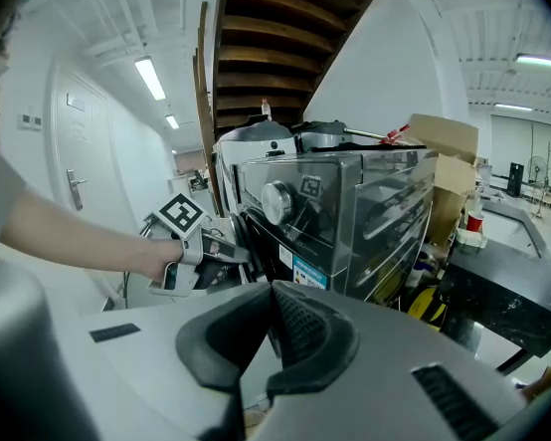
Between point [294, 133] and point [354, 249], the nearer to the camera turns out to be point [354, 249].
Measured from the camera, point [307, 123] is 1.2m away.
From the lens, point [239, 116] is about 1.6m away.
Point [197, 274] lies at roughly 0.2m from the camera.
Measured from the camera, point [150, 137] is 2.5m away.
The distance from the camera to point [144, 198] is 2.0m.
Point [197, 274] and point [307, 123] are 1.4m apart.
